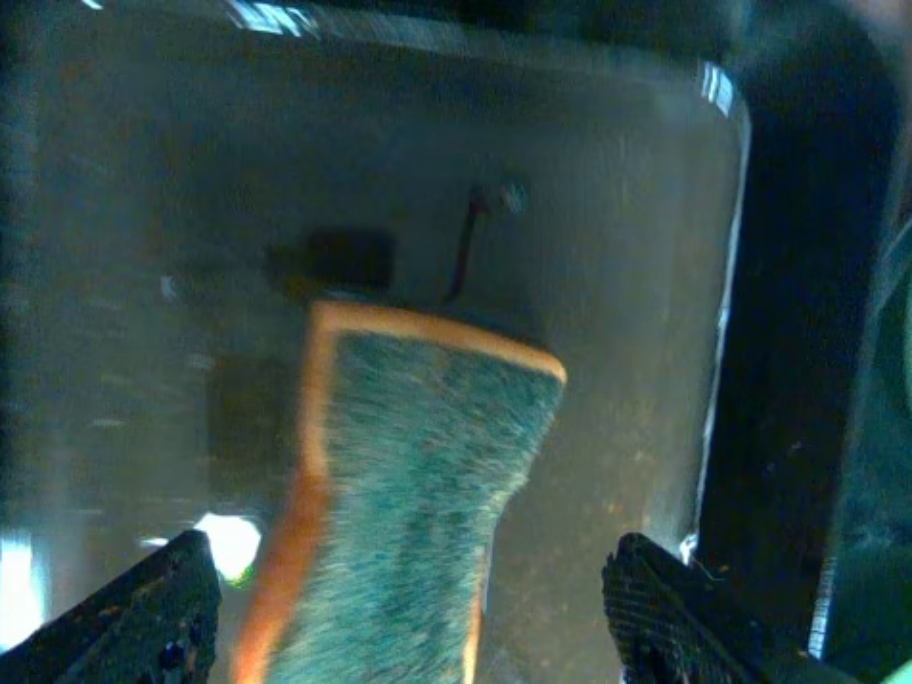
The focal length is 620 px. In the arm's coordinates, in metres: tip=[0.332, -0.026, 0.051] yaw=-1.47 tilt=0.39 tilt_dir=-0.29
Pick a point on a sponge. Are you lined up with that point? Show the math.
Sponge: pixel (432, 395)
Where the gripper would land: (385, 494)
Offset right in the picture ≈ 0.009 m
Offset up in the picture ≈ 0.020 m
Picture right, in the arm's axes = (cos(yaw), sin(yaw)) = (cos(-1.47), sin(-1.47)) = (0.101, -0.995)
Picture up, in the arm's axes = (-sin(yaw), cos(yaw)) = (0.995, 0.101)
Move = offset right · picture right + offset up · picture up = 0.009 · (0.101, -0.995) + 0.020 · (0.995, 0.101) = (0.021, -0.007) m
Goal = tip + move = (0.332, -0.026) + (0.021, -0.007) = (0.353, -0.033) m
Distance to move = √(0.021² + (-0.007)²) = 0.022 m
Lined up (within 0.02 m)? 0.022 ≥ 0.02, so no
